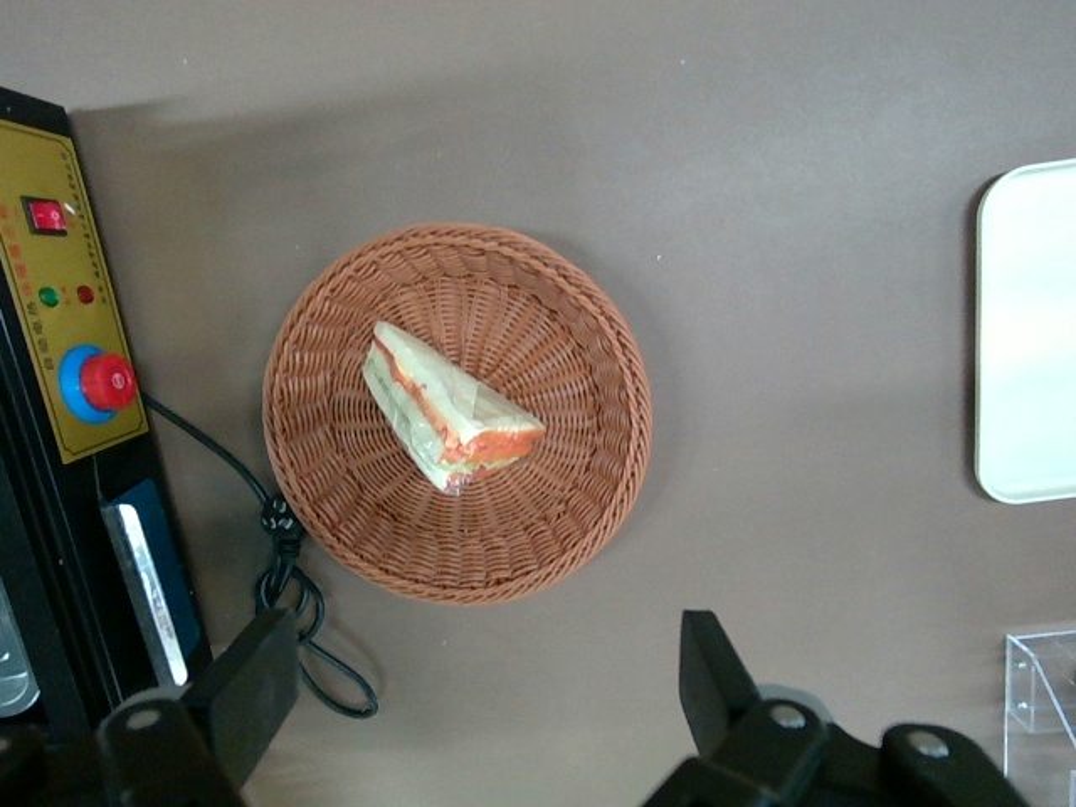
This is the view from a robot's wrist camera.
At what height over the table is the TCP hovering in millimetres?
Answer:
378 mm
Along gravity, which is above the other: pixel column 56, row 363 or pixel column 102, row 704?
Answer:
pixel column 102, row 704
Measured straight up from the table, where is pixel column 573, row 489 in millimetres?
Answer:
18 mm
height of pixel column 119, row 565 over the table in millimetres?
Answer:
103 mm
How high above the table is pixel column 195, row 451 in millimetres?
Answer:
0 mm
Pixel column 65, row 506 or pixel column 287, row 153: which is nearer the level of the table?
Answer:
pixel column 287, row 153
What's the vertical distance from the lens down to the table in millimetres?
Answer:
527 mm
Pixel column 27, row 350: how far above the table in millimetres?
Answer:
121 mm
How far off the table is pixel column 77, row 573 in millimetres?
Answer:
135 mm
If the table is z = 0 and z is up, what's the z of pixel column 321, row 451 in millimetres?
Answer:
25 mm
